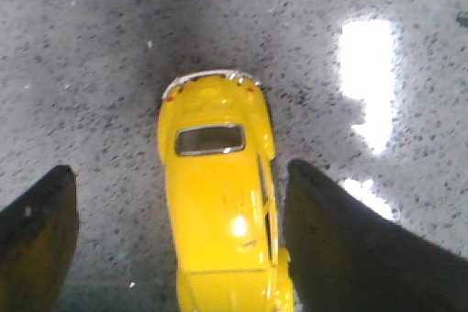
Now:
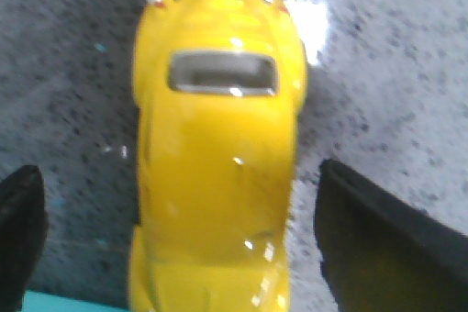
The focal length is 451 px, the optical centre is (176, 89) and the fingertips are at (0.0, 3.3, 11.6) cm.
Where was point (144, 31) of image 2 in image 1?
[162, 119]
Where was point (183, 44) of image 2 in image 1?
[184, 124]
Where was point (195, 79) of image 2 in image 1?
[193, 146]
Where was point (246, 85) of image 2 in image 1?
[226, 145]
